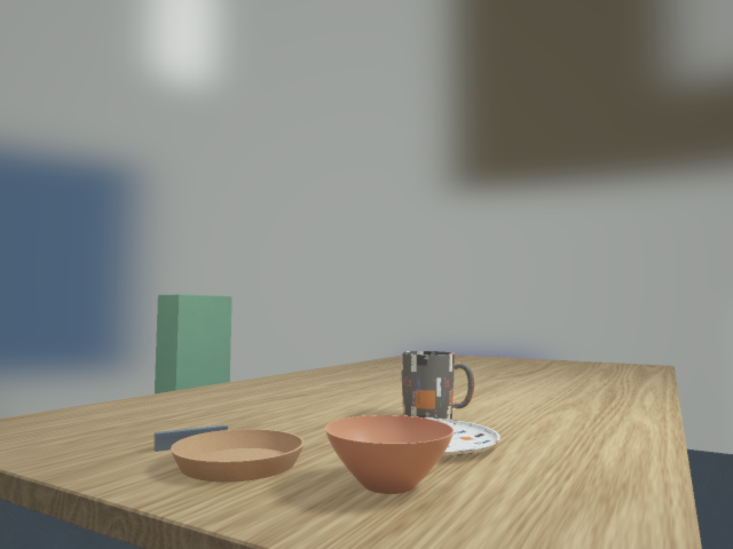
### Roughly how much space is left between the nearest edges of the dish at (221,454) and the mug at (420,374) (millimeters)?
231 millimetres

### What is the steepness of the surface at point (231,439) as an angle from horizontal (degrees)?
64 deg

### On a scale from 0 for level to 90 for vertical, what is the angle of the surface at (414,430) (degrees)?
62 deg

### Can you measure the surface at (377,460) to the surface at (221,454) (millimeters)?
236 millimetres

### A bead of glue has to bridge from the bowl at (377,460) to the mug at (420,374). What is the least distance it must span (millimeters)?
219 millimetres

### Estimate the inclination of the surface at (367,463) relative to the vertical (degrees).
34 deg

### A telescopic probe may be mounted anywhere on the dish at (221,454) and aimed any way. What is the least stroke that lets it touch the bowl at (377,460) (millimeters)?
50 millimetres

